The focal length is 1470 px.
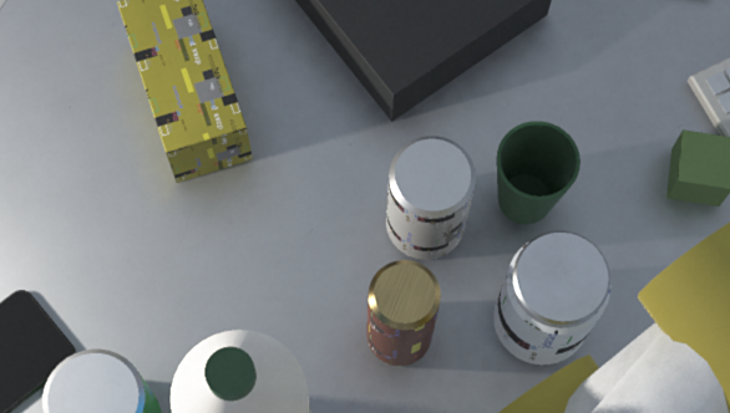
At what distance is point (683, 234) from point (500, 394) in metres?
0.208

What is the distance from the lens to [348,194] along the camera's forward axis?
123.7cm

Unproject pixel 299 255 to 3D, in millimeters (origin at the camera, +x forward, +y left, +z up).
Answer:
(1220, 54, -41)

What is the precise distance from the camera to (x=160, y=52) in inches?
47.01

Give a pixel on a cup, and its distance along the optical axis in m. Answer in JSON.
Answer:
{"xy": [535, 169], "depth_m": 1.228}

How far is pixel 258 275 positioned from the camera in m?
1.214

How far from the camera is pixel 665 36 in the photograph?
50.57 inches

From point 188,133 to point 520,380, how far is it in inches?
13.07

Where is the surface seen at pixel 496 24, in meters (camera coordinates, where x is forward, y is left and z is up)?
(1.223, -0.109, 0.151)

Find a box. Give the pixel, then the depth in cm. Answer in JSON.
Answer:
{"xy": [186, 80], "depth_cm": 118.7}

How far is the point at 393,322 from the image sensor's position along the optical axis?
1.066 metres

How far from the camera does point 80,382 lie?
3.523 ft

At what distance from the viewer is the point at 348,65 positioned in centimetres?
126.8

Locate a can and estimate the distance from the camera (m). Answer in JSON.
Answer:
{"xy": [429, 197], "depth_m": 1.108}

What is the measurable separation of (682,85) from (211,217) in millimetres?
420

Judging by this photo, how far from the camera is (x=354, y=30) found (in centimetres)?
122.0
